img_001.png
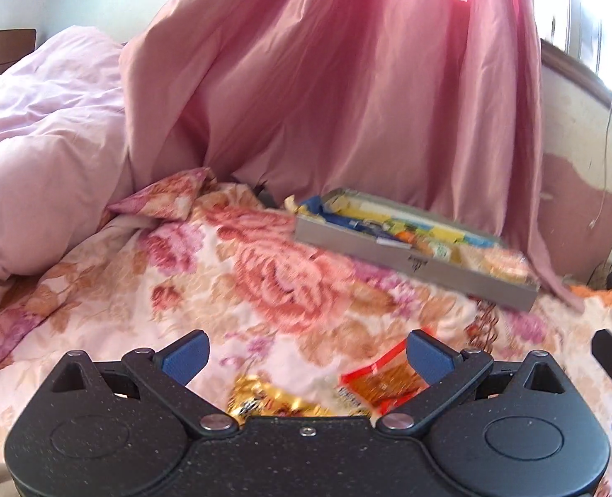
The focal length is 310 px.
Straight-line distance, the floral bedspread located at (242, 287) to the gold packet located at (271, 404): 15.1cm.
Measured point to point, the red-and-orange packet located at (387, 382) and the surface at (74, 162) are 45.8cm apart.
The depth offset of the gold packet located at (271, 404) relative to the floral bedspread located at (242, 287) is -10.6cm.
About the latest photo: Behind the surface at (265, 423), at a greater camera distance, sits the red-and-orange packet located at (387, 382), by 23.7cm.
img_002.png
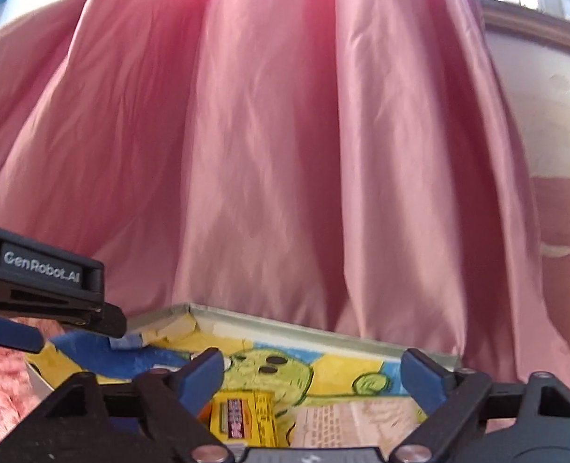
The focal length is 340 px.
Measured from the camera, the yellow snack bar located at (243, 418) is 23.0cm away.
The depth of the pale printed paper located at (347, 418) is 21.0cm.
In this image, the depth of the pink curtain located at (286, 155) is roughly 38.9cm.
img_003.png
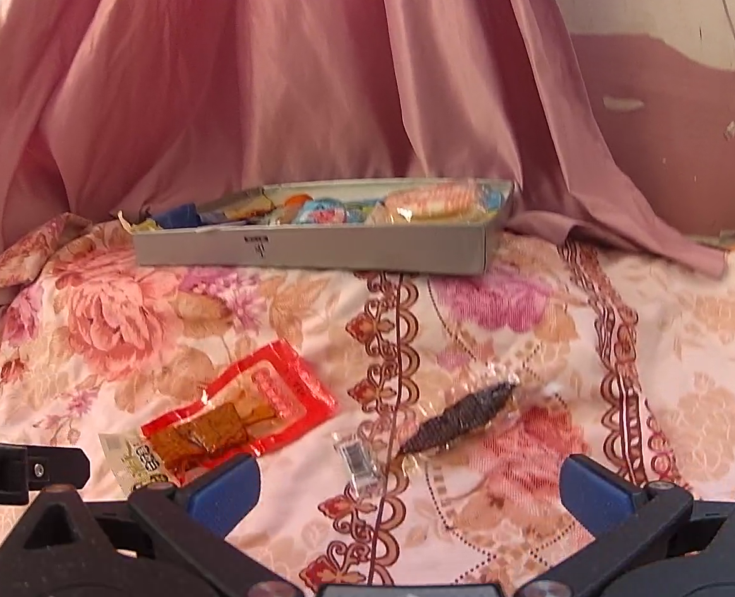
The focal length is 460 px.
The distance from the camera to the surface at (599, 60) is 57.6cm.
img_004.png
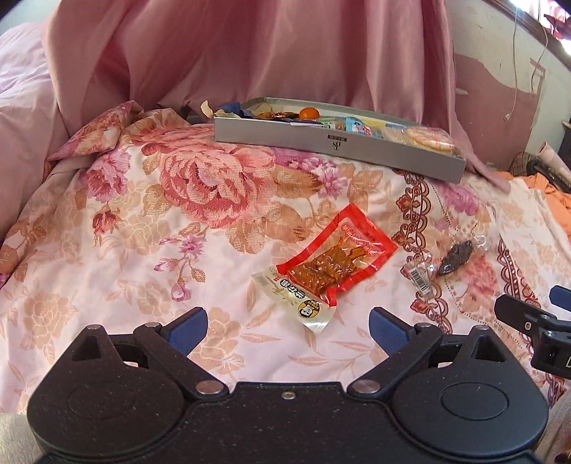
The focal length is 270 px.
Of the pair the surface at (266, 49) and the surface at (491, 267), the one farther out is the surface at (266, 49).
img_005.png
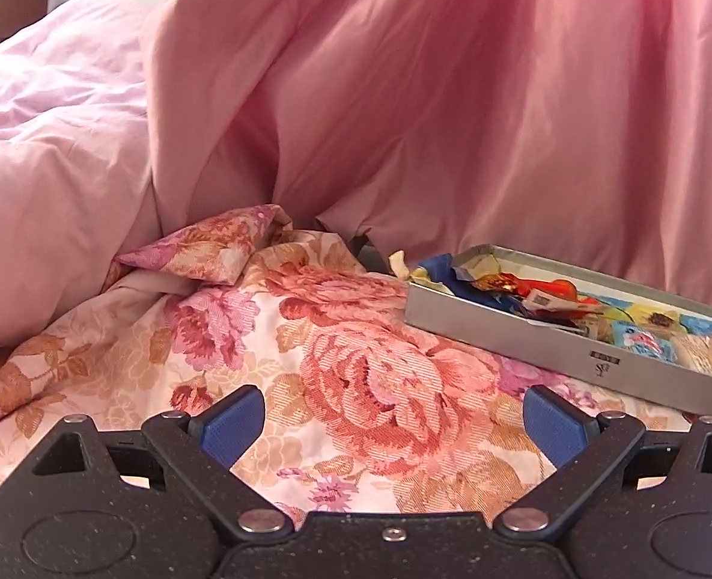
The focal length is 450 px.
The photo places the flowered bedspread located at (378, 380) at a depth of 32.3cm.
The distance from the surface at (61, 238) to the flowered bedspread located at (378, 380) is 29.4cm.
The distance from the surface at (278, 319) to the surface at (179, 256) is 11.5cm.
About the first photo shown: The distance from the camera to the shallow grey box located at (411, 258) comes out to 36.8cm.
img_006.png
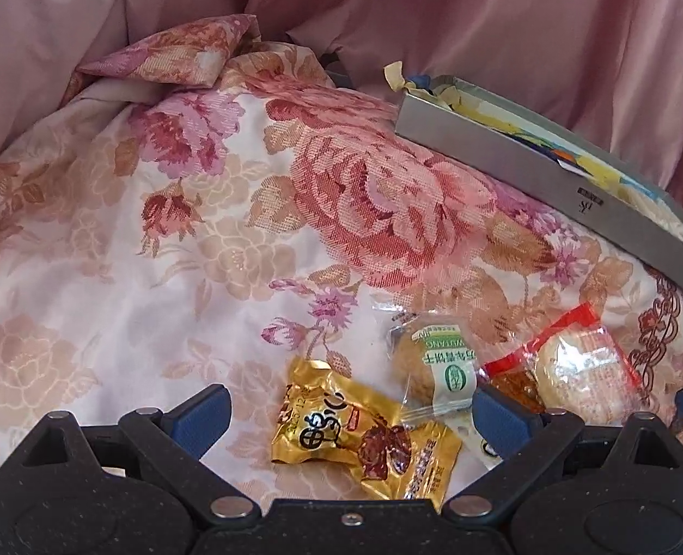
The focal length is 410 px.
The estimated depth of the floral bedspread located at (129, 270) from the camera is 23.5cm.
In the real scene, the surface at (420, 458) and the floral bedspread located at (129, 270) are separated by 20.7cm, point to point.
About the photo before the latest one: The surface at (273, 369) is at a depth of 33.7cm.
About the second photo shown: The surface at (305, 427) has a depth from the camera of 19.9cm.
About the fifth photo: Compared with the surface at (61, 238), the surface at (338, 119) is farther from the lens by 14.2cm.
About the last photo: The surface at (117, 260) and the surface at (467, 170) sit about 25.9cm from each other.
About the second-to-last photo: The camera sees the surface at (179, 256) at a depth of 38.6cm.
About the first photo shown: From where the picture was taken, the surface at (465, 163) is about 51.7cm away.
